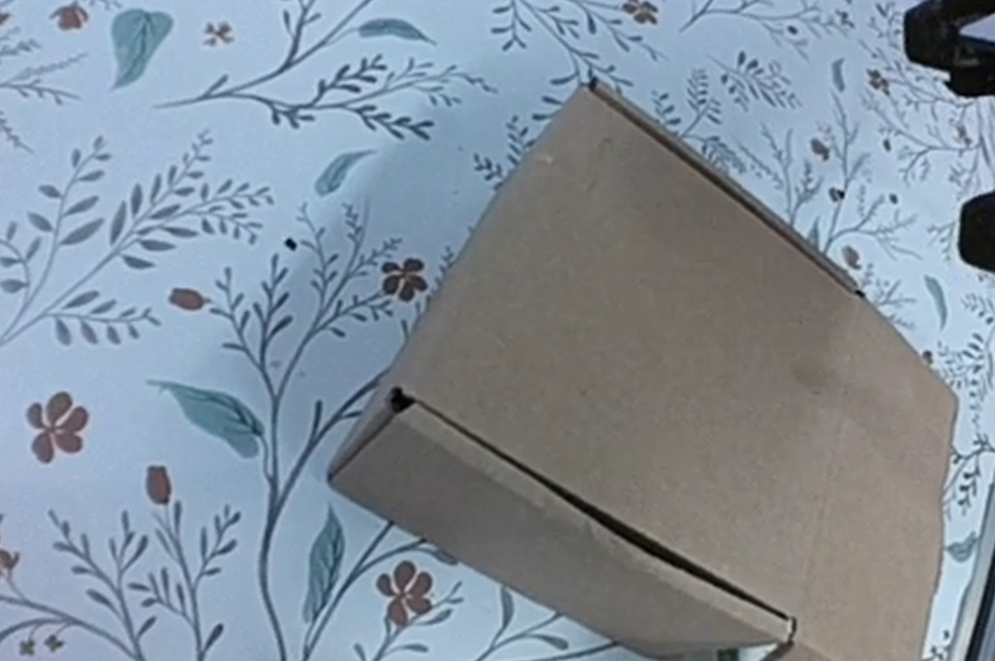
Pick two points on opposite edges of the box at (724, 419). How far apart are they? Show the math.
True size ≈ 12.2 cm
Edge pixels: (580, 622), (835, 265)
Apparent size = √((835 - 580)² + (622 - 265)²) = 439 px
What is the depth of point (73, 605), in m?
0.146
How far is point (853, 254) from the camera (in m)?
0.339
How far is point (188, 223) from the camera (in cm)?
19.7
